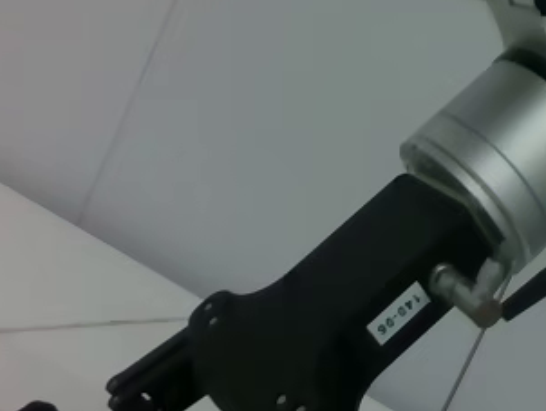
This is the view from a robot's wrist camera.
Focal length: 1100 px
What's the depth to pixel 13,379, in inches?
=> 23.5
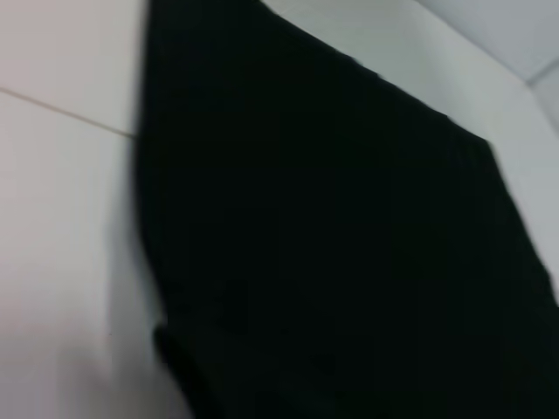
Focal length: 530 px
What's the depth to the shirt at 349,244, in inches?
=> 16.0
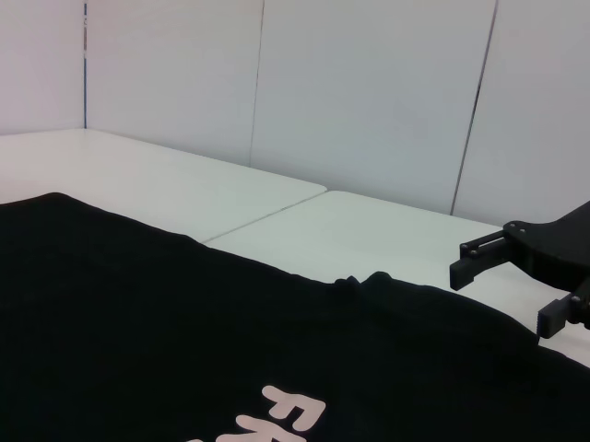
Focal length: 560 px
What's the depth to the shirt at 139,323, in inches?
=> 17.7
